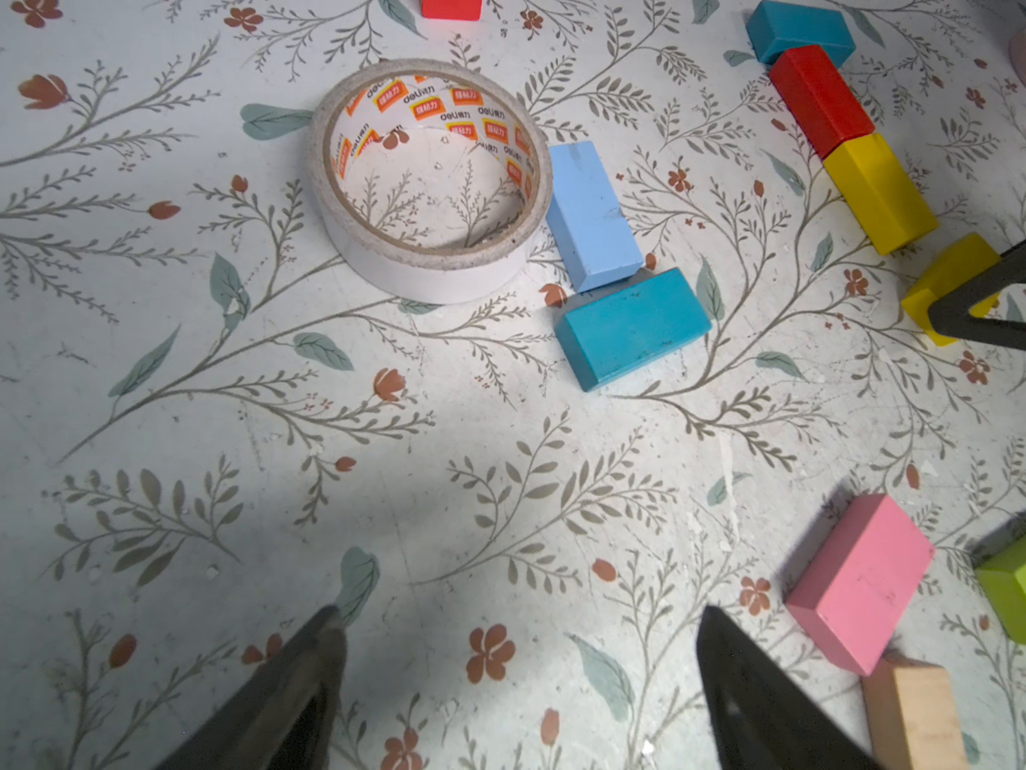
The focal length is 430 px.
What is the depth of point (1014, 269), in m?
0.17
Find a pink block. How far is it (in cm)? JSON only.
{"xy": [857, 579], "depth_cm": 16.3}
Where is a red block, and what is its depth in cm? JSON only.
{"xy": [820, 100], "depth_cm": 24.0}
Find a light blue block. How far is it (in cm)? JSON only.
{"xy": [594, 213], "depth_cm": 18.6}
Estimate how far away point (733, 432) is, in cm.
18.6
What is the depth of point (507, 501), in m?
0.16
